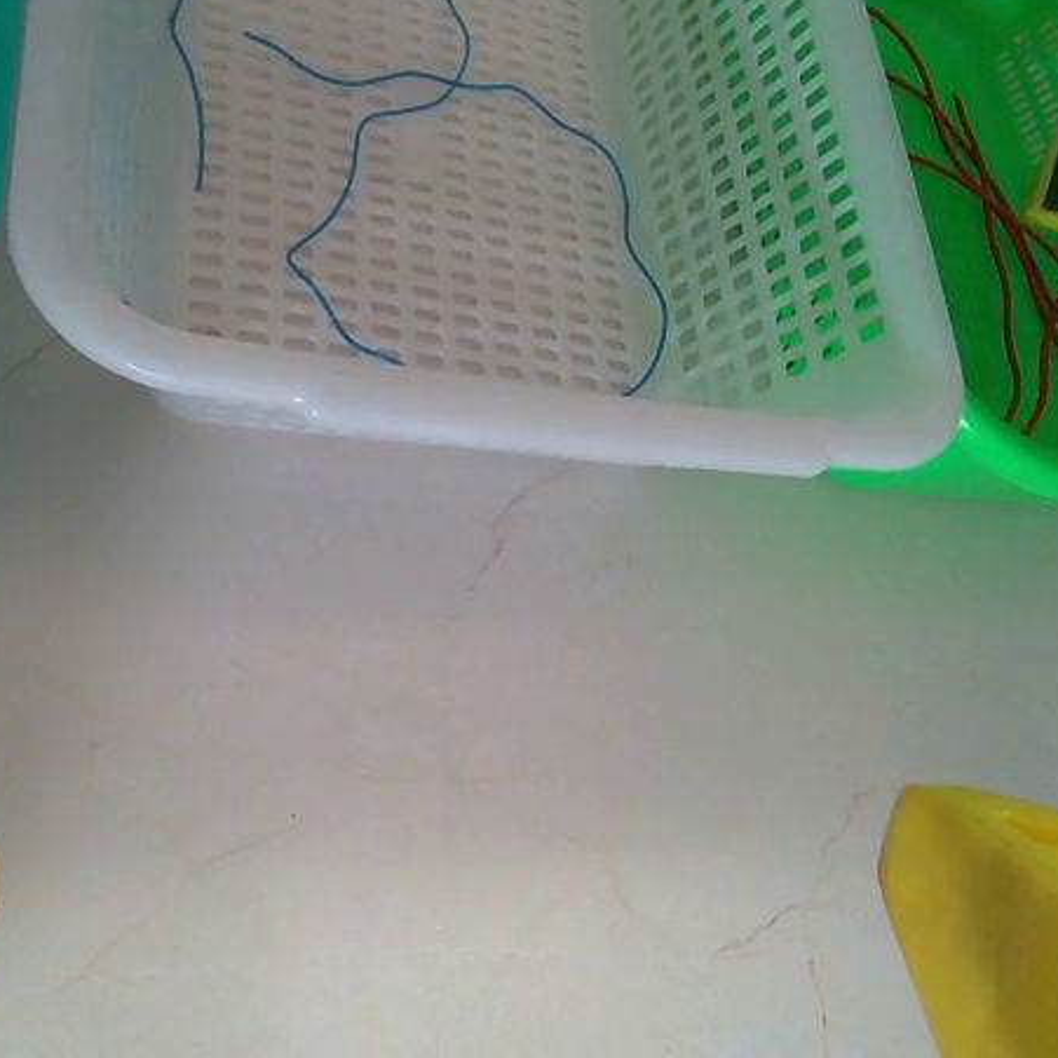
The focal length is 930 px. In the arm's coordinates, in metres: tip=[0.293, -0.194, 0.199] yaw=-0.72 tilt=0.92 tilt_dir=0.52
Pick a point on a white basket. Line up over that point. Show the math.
White basket: at (489, 414)
Going straight down, the gripper lands at: (175, 871)
Error right in the picture ≈ 0.045 m
Error up in the picture ≈ 0.094 m
Picture right, in the arm's axes = (cos(yaw), sin(yaw)) = (cos(-0.72), sin(-0.72)) = (0.752, -0.659)
Picture up, in the arm's axes = (-sin(yaw), cos(yaw)) = (0.659, 0.752)
Move = error right × picture right + error up × picture up = 0.045 × (0.752, -0.659) + 0.094 × (0.659, 0.752) = (0.096, 0.041) m
Target = tip + move = (0.293, -0.194) + (0.096, 0.041) = (0.389, -0.153) m
Distance to move = √(0.096² + 0.041²) = 0.104 m
Lined up to begin with (within 0.02 m)? 0.104 ≥ 0.02, so no
